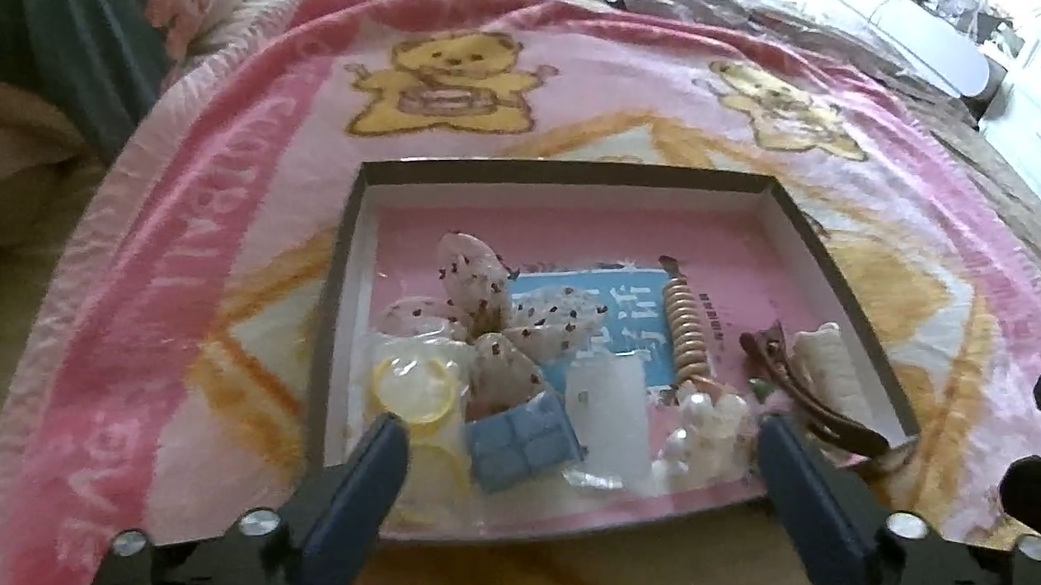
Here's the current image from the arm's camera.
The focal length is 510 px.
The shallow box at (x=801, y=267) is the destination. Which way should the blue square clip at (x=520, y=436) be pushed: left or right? Right
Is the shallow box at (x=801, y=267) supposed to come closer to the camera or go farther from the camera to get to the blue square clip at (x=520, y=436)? Closer
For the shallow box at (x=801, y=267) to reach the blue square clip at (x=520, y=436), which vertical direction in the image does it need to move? Down
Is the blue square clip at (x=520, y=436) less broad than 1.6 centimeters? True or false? False
